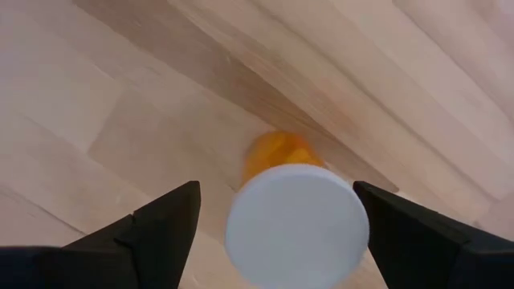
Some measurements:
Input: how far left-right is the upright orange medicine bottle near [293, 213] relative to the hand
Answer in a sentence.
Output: The lateral offset of the upright orange medicine bottle near [293, 213] from the gripper fingertips is 1 mm to the right.
